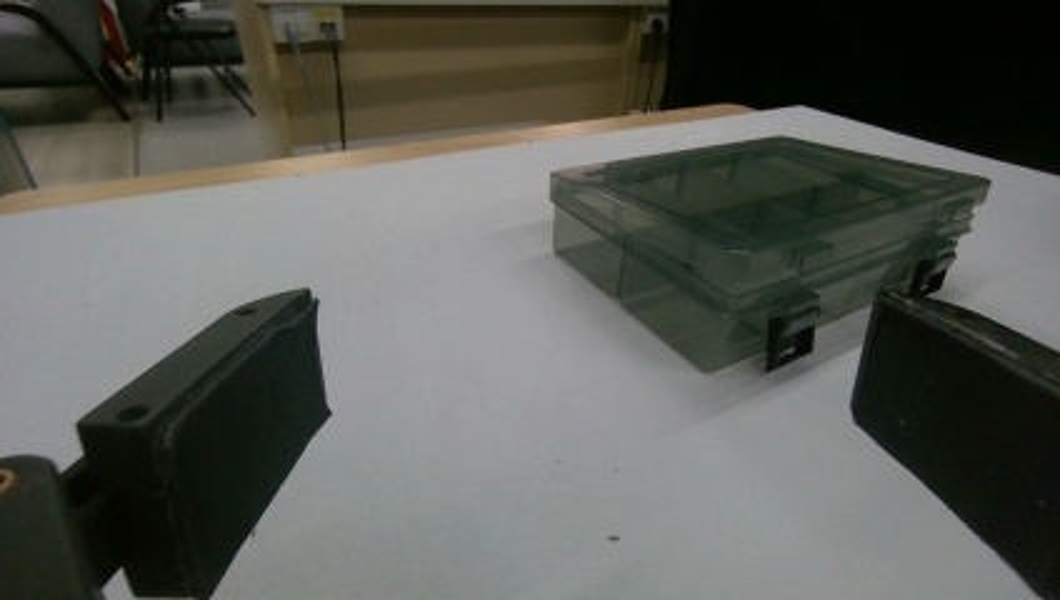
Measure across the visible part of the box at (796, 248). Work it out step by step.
Actual span ≈ 20.4 cm
Edge pixels: (594, 280), (967, 222)
Span in the image = √((967 - 594)² + (280 - 222)²) = 377 px
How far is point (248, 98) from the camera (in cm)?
306.4
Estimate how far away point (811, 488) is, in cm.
18.7
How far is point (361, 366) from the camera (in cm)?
22.9
